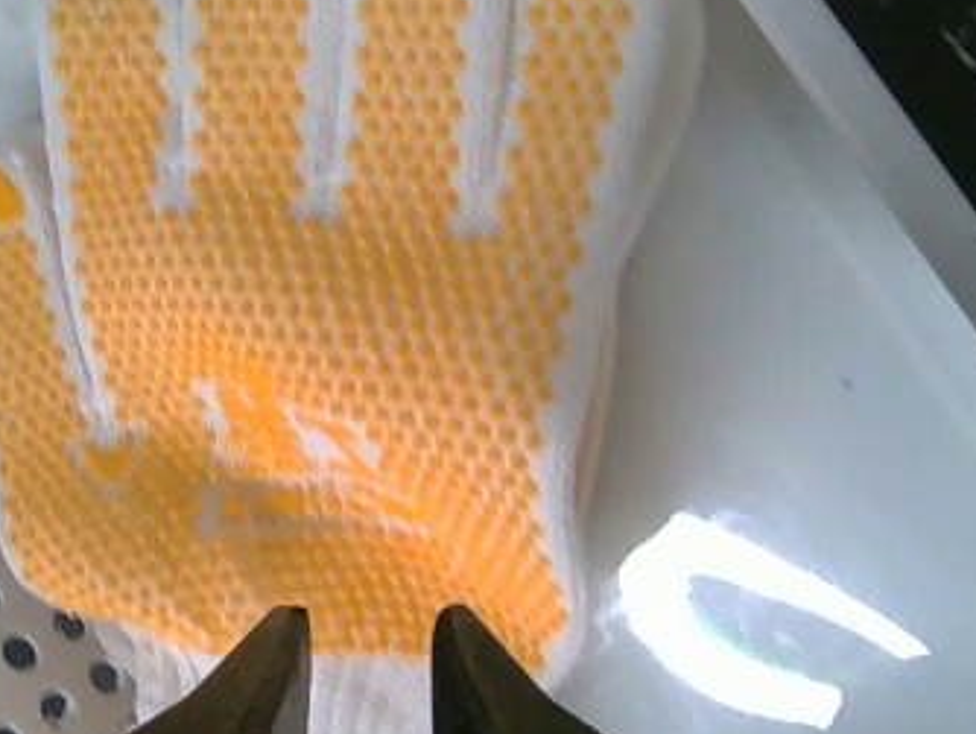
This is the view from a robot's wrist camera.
L/R of the white lattice storage basket at x=851, y=410 w.r.t. gripper - right
fingertips to the yellow-palmed glove at x=372, y=42 - 95 millimeters
